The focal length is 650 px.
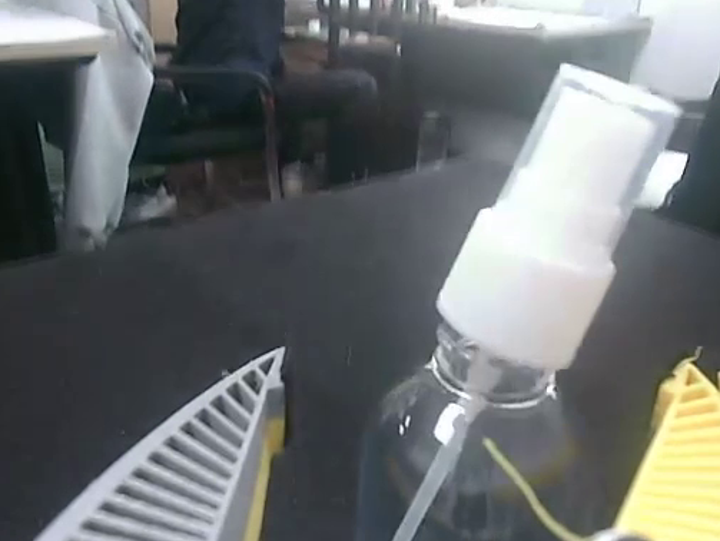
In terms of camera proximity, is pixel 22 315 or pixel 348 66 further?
pixel 348 66

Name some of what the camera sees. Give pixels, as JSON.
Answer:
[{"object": "clear bottle", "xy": [471, 485]}]

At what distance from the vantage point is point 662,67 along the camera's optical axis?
2270 mm

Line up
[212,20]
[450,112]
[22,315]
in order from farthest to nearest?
[450,112] → [212,20] → [22,315]

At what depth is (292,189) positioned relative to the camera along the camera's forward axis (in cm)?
207.9

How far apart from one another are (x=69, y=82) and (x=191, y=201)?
73.6 centimetres

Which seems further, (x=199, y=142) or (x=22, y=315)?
(x=199, y=142)

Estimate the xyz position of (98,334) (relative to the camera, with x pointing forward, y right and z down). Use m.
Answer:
(0.301, -0.120, 0.029)

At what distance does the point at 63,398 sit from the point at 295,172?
184.1 centimetres

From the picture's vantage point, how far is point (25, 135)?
49.46 inches

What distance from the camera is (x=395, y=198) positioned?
0.481m

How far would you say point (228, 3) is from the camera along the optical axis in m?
1.745

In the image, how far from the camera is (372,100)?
2063 mm

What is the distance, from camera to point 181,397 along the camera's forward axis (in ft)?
0.869

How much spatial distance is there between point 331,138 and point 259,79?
32.5 centimetres

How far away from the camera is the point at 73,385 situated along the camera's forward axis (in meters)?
0.268

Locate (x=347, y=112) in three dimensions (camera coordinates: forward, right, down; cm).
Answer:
(198.9, -4.0, -48.8)

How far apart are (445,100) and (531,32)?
0.388m
